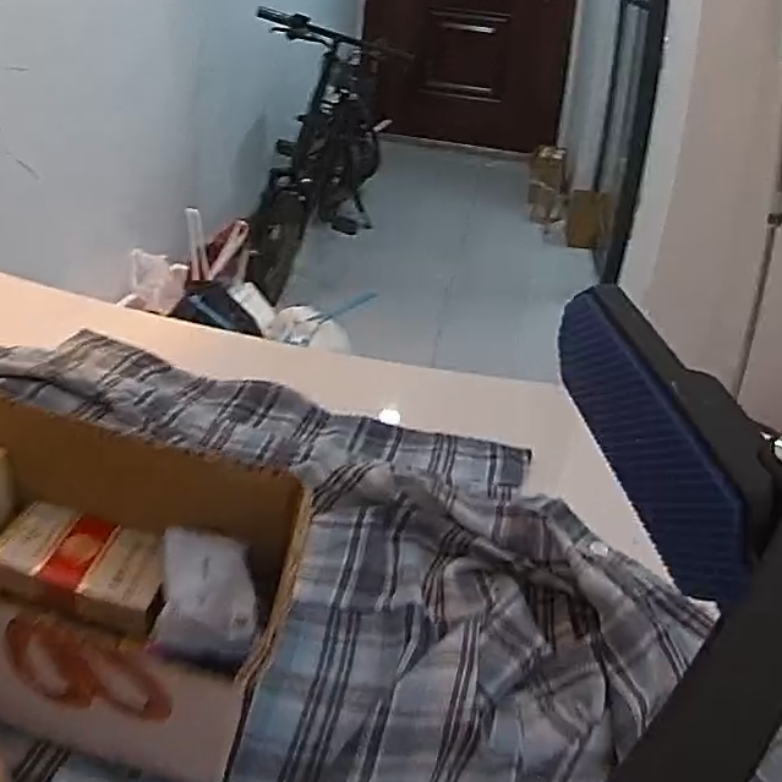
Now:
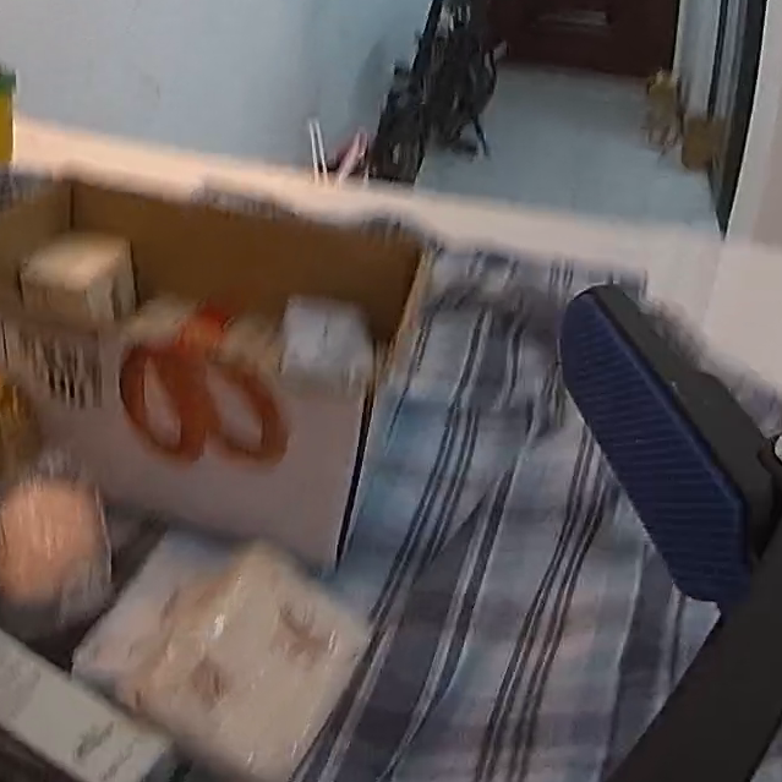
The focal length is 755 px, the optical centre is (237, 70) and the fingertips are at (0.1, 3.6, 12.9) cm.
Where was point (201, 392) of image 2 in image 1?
[85, 665]
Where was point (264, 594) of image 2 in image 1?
out of view
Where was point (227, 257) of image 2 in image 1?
[106, 473]
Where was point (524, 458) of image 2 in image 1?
[403, 681]
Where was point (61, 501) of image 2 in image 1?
out of view
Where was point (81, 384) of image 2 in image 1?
out of view
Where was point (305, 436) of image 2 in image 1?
[188, 707]
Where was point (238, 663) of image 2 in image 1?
out of view
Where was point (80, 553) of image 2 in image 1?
out of view
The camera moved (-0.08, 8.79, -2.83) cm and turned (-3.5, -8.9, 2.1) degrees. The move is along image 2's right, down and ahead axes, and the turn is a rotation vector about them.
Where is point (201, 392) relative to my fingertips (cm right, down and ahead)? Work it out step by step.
In image 1: (85, 665)
Lens distortion: too large to triangulate
Depth: about 25.0 cm
Right of the camera: about -1.3 cm
Down from the camera: about 11.4 cm
Offset = (right, down, depth) - fingertips = (-1.3, 11.4, 25.0) - (0.1, 3.6, 12.9) = (-1.4, 7.8, 12.1) cm
Is that point where the fingertips would close? no
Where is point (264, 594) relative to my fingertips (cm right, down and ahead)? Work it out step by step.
In image 1: out of view, so can't triangulate
Depth: about 20.0 cm
Right of the camera: about 0.9 cm
Down from the camera: about 16.9 cm
Offset = (right, down, depth) - fingertips = (0.9, 16.9, 20.0) - (0.1, 3.6, 12.9) = (0.8, 13.3, 7.1) cm
Is that point where the fingertips would close? no
